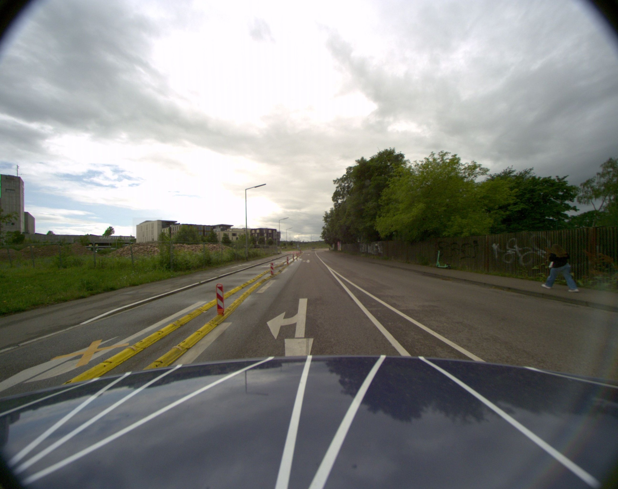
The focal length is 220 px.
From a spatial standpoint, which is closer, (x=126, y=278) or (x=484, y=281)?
(x=484, y=281)

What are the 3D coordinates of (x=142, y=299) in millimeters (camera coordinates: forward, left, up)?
(7293, 5636, -1772)

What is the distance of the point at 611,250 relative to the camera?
6.98 metres

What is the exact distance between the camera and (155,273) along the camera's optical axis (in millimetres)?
11686

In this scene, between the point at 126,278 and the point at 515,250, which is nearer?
the point at 515,250

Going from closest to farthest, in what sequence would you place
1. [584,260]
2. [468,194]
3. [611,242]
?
[611,242]
[584,260]
[468,194]

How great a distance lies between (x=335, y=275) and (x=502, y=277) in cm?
796

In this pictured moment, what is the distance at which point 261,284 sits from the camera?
978 cm

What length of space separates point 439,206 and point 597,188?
62690 millimetres

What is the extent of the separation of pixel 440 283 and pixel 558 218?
54343 millimetres

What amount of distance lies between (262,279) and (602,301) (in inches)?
487

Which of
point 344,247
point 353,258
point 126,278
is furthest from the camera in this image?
point 344,247

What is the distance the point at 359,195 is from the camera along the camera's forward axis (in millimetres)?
25492

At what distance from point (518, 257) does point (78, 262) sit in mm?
27208

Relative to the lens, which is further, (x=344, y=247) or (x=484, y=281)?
(x=344, y=247)

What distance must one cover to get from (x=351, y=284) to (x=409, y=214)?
815 centimetres

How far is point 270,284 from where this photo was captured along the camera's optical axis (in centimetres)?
991

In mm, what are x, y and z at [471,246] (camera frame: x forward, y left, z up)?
(12526, -9295, 39)

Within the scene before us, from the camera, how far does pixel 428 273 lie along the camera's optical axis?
12998 mm

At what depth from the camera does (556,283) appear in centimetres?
711

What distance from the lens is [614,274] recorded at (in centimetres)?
654

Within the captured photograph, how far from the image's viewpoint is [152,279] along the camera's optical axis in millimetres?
10316

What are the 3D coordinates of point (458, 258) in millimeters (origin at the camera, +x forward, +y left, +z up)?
(13518, -9225, -733)
